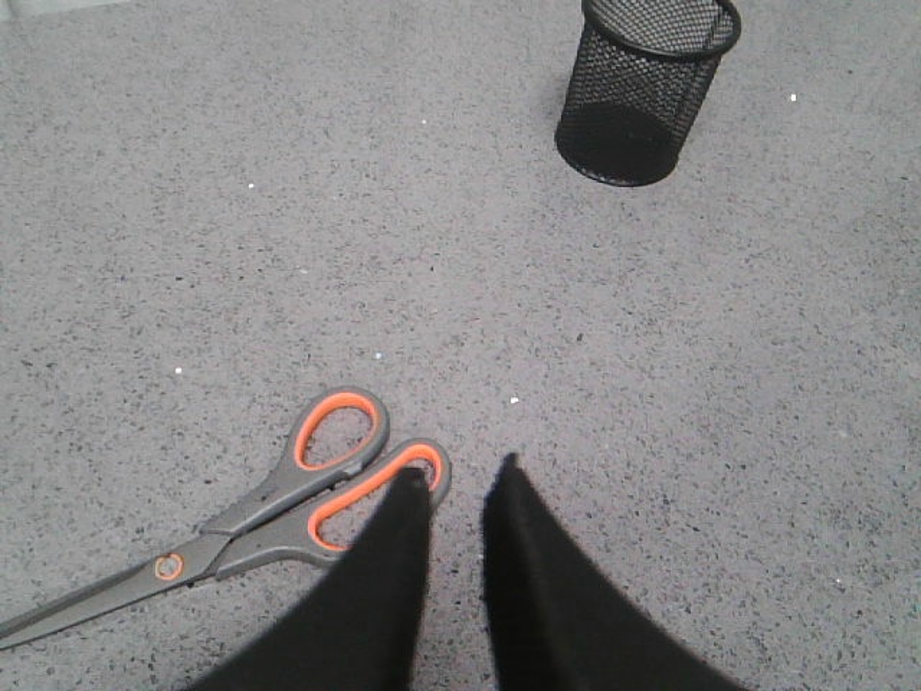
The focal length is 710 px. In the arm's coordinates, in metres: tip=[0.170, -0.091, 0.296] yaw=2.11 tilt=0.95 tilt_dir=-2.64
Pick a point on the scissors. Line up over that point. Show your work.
Scissors: at (274, 524)
Going straight down, the gripper lands at: (413, 679)
Gap right in the picture ≈ -0.061 m
Gap up in the picture ≈ 0.054 m
Picture right, in the arm's axes = (cos(yaw), sin(yaw)) = (cos(2.11), sin(2.11)) = (-0.513, 0.858)
Picture up, in the arm's axes = (-sin(yaw), cos(yaw)) = (-0.858, -0.513)
Move = gap right × picture right + gap up × picture up = -0.061 × (-0.513, 0.858) + 0.054 × (-0.858, -0.513) = (-0.015, -0.080) m
New position = tip + move = (0.170, -0.091) + (-0.015, -0.080) = (0.155, -0.171) m
Distance to move = √((-0.015)² + (-0.080)²) = 0.081 m
Already lined up (within 0.02 m)? 0.081 ≥ 0.02, so no
